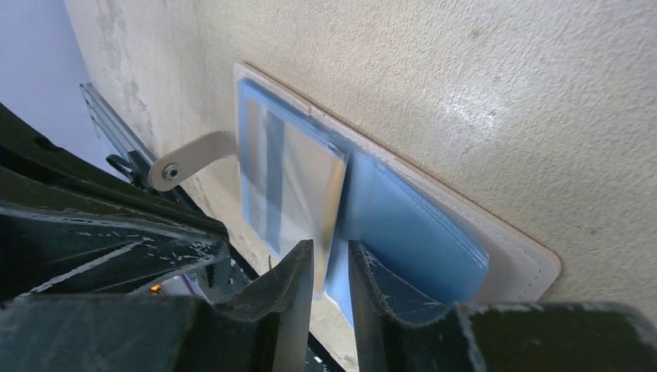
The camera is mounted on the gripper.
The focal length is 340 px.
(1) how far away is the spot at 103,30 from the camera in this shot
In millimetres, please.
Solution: 337mm
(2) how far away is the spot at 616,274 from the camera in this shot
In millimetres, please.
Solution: 80mm
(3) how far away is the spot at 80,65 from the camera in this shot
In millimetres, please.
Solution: 496mm
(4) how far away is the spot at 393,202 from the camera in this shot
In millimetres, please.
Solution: 119mm
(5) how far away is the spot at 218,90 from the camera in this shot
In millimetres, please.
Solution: 198mm
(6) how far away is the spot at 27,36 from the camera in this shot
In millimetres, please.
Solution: 440mm
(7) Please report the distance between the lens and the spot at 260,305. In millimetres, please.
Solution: 73mm
